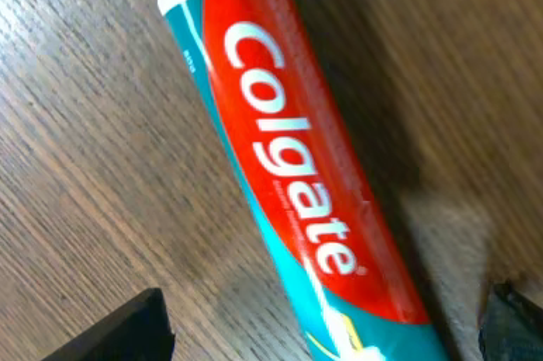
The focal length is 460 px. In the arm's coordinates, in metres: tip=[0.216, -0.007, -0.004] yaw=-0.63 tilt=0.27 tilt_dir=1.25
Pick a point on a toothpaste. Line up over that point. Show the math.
Toothpaste: pixel (224, 2)
Spot straight below the gripper: (325, 312)
Gap right in the picture ≈ -0.016 m
Gap up in the picture ≈ 0.060 m
Picture right, in the arm's axes = (cos(yaw), sin(yaw)) = (cos(-0.63), sin(-0.63)) = (0.808, -0.589)
Picture up, in the arm's axes = (-sin(yaw), cos(yaw)) = (0.589, 0.808)
Move = gap right × picture right + gap up × picture up = -0.016 × (0.808, -0.589) + 0.060 × (0.589, 0.808) = (0.022, 0.058) m
New position = tip + move = (0.216, -0.007) + (0.022, 0.058) = (0.238, 0.051) m
Distance to move = √(0.022² + 0.058²) = 0.062 m
Already lined up (within 0.02 m)? 0.062 ≥ 0.02, so no
